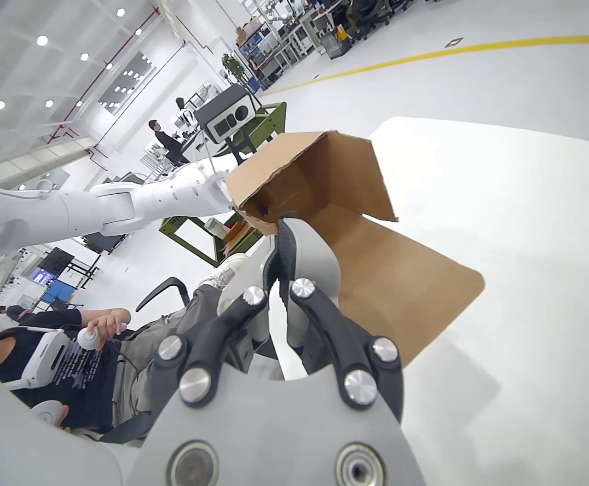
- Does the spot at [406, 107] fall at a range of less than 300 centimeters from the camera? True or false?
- true
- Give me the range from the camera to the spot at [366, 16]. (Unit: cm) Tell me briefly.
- Its depth is about 280 centimeters.
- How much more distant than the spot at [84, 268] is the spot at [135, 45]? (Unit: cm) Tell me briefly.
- Close to 94 centimeters.
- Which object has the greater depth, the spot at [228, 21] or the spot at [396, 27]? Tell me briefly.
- Probably the spot at [228, 21].
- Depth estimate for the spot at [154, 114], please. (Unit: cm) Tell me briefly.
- Its depth is about 473 centimeters.
